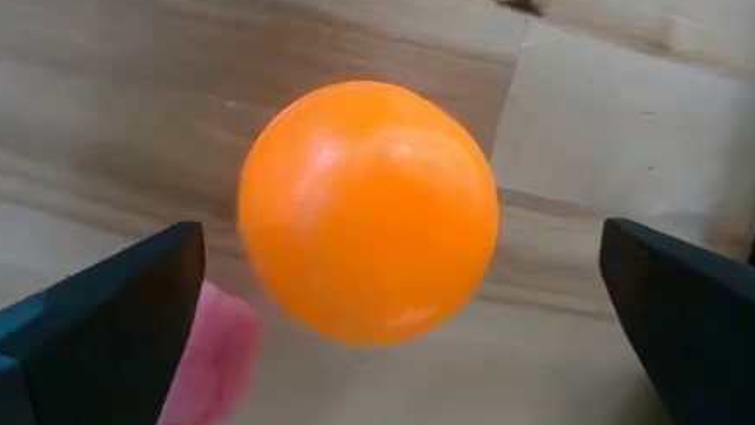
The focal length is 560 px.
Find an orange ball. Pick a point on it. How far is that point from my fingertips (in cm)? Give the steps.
Where the fingertips would meet: at (410, 246), depth ≈ 10.9 cm
Orange ball: at (367, 183), depth ≈ 9.8 cm
Ahead = object depth − fingertip depth = 9.8 − 10.9 = -1.1 cm
Right of the fingertips ≈ -0.9 cm
Down from the fingertips ≈ -1.3 cm
Total distance = √(ahead² + right² + down²) = √((-1.1)² + (-0.9)² + (-1.3)²) = 1.9 cm
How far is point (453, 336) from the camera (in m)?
0.15
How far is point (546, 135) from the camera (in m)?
0.15
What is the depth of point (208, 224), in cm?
13.9
